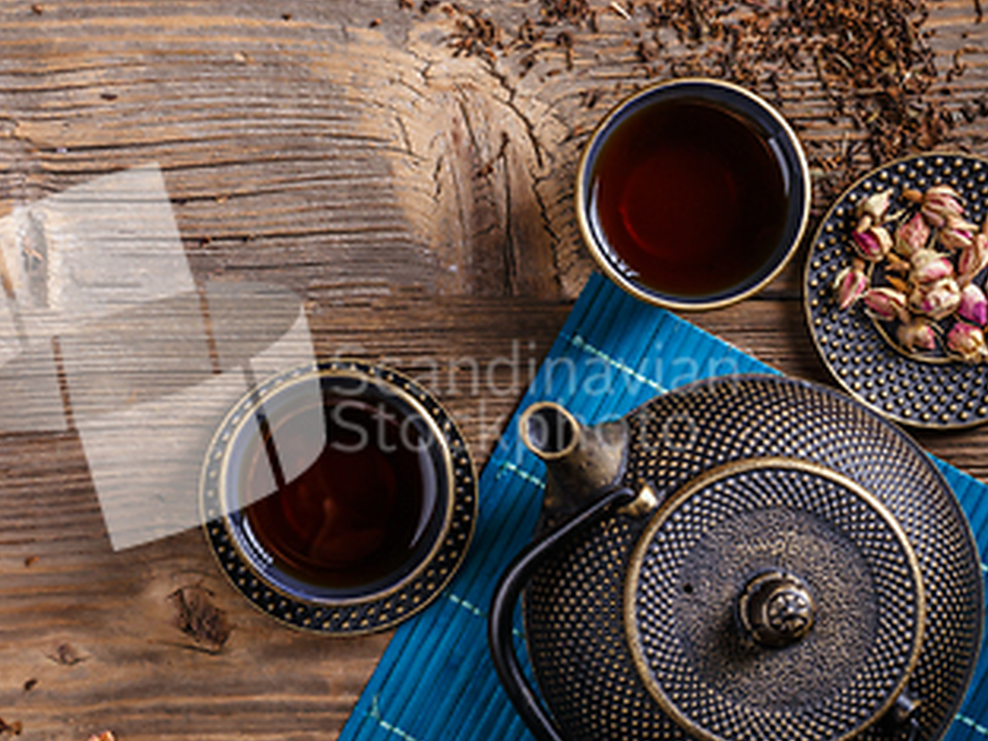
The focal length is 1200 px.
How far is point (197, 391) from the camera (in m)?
0.49
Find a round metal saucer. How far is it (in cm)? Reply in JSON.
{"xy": [343, 609], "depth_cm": 45.5}
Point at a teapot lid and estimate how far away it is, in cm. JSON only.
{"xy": [774, 609], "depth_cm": 34.1}
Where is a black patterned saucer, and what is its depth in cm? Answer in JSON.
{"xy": [948, 378], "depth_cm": 46.7}
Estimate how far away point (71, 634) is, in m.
0.49
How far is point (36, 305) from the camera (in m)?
0.49
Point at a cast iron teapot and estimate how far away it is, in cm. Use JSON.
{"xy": [739, 612], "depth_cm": 34.9}
